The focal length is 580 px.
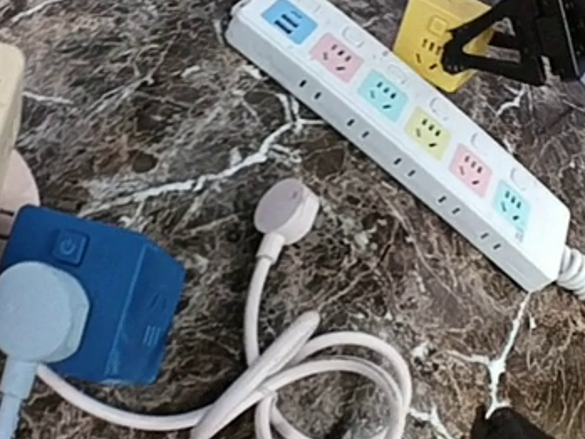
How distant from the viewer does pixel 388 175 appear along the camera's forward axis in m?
0.404

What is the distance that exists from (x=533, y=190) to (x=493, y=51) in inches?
7.11

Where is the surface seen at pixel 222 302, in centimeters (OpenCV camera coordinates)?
(-3.7, 4.5, 30.9)

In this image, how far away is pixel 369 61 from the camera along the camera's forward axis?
40.3cm

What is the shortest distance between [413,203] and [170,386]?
0.702 ft

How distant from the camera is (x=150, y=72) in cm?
35.1

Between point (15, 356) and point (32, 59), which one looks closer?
point (15, 356)

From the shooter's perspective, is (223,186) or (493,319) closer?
(223,186)

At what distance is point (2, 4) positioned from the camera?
1.058 feet

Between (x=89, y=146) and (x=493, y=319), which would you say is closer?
(x=89, y=146)

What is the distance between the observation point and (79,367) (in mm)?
194

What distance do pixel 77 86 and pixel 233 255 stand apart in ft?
0.454

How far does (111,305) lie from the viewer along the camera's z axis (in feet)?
0.656

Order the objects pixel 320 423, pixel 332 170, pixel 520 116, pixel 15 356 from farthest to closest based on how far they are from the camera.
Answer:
1. pixel 520 116
2. pixel 332 170
3. pixel 320 423
4. pixel 15 356

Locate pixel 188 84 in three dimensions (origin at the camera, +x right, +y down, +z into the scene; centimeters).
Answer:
(-6.7, -8.7, 36.1)

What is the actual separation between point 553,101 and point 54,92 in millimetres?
492

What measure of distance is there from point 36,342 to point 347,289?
0.205 metres

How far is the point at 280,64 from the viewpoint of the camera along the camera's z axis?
1.244 feet

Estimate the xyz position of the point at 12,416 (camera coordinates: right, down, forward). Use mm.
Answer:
(-97, 73, 181)

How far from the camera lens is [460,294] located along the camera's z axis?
38.6 cm

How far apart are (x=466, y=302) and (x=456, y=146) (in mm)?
111

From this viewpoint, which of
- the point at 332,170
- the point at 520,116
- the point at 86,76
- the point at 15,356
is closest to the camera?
the point at 15,356

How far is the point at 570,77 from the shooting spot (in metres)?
0.344
